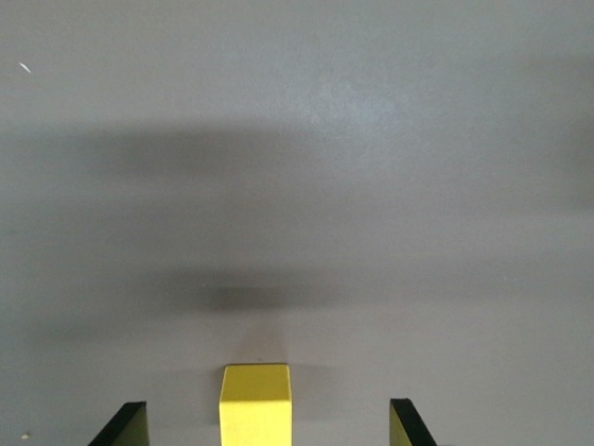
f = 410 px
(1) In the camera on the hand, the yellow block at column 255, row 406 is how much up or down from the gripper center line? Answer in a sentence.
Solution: Measured in the wrist cam image, the yellow block at column 255, row 406's vertical distance from the end effector's aim line is 5.2 cm down.
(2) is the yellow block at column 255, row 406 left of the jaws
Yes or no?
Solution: yes
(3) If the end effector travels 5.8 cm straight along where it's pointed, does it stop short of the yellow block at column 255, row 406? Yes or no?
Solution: yes
